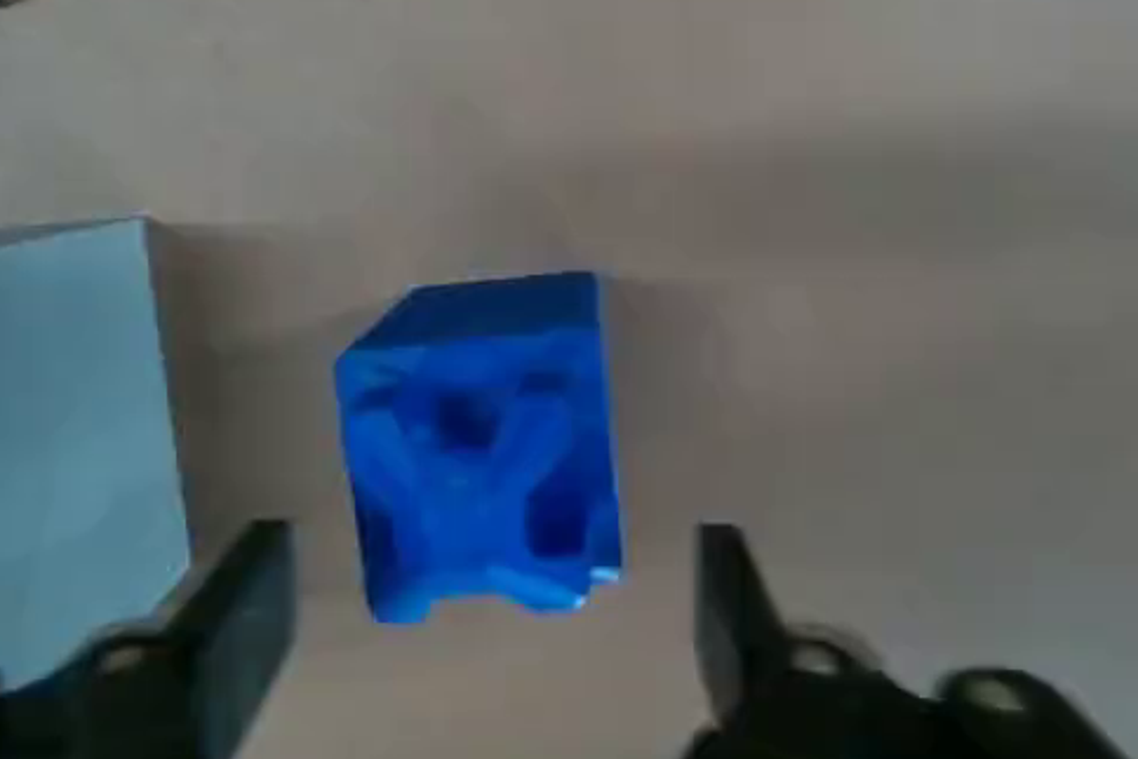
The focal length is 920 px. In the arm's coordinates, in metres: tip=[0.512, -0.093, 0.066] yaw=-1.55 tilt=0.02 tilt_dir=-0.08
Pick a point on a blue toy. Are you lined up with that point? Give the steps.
Blue toy: pixel (478, 442)
Where the gripper would land: (498, 555)
Offset right in the picture ≈ -0.003 m
Offset up in the picture ≈ 0.022 m
Picture right, in the arm's axes = (cos(yaw), sin(yaw)) = (cos(-1.55), sin(-1.55)) = (0.021, -1.000)
Picture up, in the arm's axes = (-sin(yaw), cos(yaw)) = (1.000, 0.021)
Move = offset right × picture right + offset up × picture up = -0.003 × (0.021, -1.000) + 0.022 × (1.000, 0.021) = (0.022, 0.003) m
New position = tip + move = (0.512, -0.093) + (0.022, 0.003) = (0.534, -0.090) m
Length of the move = √(0.022² + 0.003²) = 0.022 m
Lined up (within 0.02 m)? 0.022 ≥ 0.02, so no
